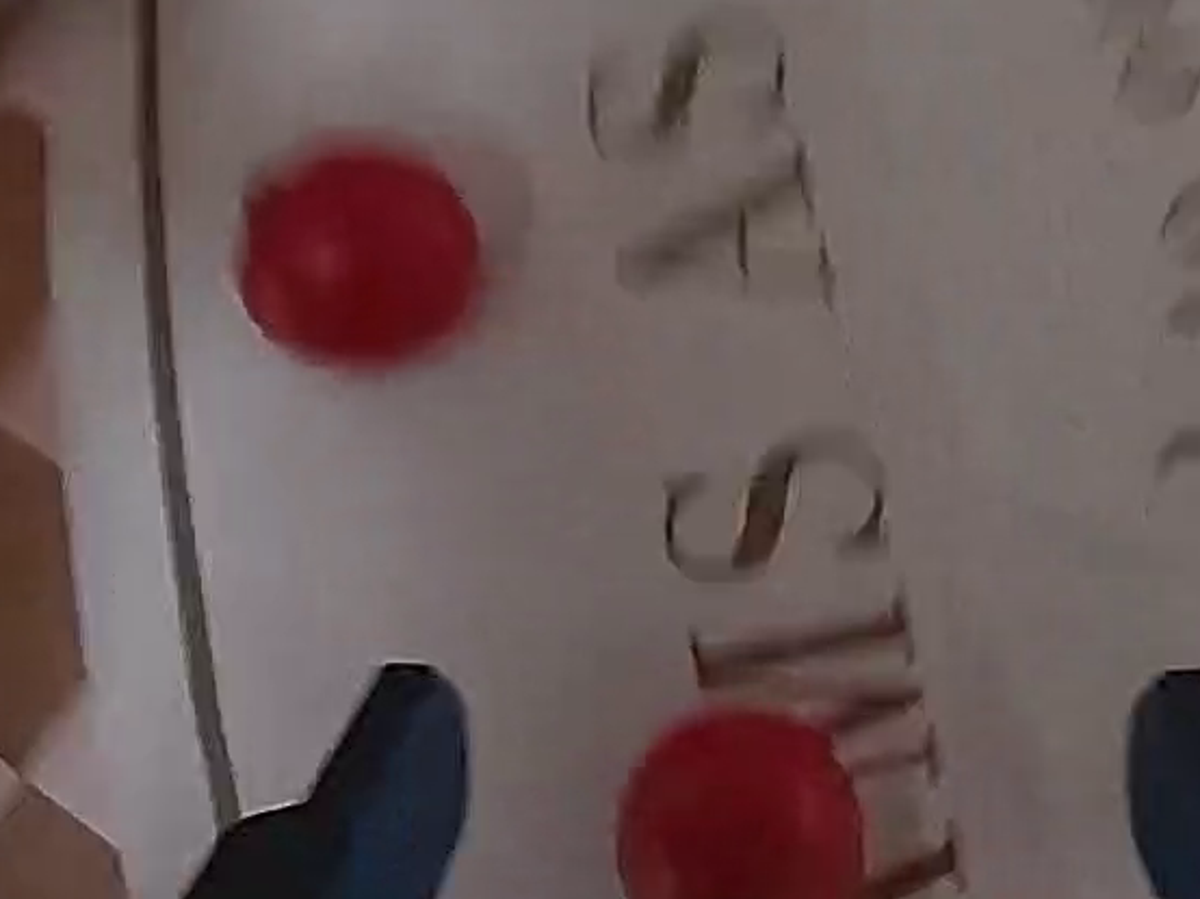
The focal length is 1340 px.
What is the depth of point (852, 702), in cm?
16.6
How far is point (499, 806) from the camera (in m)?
0.171
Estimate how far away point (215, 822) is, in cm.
17.8
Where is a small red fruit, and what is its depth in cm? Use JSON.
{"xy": [735, 809], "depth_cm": 14.4}
